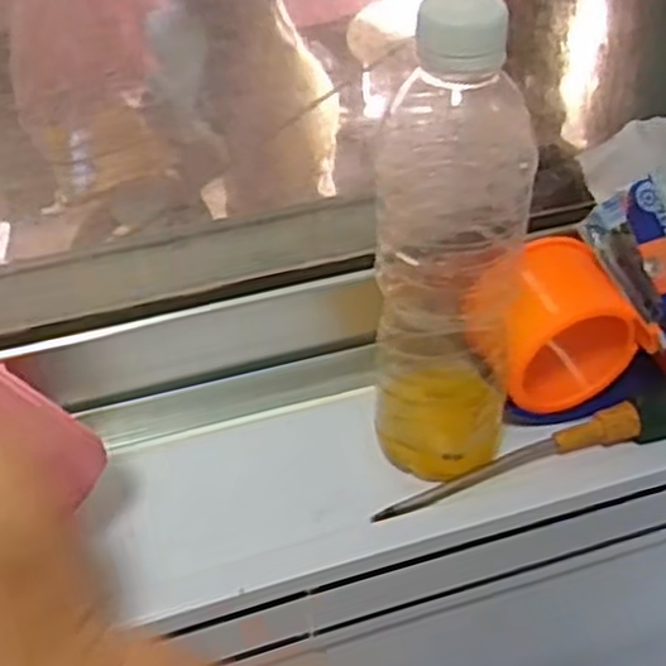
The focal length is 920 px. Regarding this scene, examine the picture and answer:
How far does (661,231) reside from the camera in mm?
409

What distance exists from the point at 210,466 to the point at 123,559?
0.074 meters

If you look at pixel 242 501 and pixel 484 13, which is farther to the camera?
pixel 242 501

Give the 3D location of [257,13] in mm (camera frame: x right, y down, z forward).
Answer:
(-171, -724, 2142)

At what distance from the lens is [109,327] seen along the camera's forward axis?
47.1cm

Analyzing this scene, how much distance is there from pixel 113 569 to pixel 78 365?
113mm

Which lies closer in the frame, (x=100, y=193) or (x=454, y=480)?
(x=454, y=480)

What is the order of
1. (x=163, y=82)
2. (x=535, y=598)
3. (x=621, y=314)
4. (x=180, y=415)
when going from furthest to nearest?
(x=163, y=82) → (x=535, y=598) → (x=180, y=415) → (x=621, y=314)

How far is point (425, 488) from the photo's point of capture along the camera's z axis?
45.1 centimetres

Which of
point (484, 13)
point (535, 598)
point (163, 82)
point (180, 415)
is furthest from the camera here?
point (163, 82)

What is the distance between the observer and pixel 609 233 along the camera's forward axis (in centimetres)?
48.4

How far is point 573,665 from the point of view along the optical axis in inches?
24.80

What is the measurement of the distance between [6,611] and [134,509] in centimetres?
14.1

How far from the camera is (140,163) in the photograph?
242.9cm

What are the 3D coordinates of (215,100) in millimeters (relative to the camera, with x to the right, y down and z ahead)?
(-295, -584, 2372)

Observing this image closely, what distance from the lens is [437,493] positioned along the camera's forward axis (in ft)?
1.469

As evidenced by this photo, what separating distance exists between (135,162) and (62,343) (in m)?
2.040

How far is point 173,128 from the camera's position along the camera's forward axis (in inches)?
94.25

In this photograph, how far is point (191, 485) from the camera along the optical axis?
46.6 cm

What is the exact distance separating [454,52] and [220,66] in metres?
2.066

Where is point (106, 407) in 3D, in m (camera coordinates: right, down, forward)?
(-0.118, 0.039, 0.488)

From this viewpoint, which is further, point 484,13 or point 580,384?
point 580,384

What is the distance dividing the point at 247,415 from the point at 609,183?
0.745 ft
